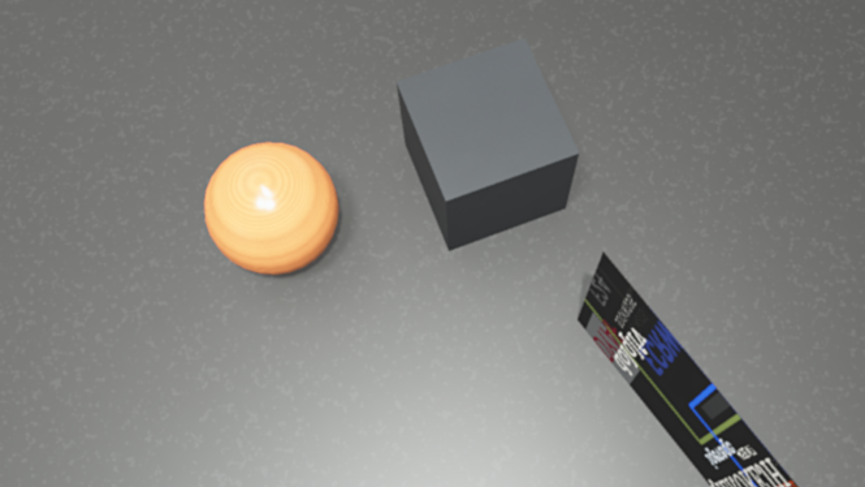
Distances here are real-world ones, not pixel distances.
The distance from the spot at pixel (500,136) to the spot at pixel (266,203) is 0.069 m.
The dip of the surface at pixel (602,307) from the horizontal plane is 90°.
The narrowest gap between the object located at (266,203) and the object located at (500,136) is 0.027 m.
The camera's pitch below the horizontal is 69°.
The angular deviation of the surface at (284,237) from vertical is 38°.
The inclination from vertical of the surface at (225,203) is 55°.
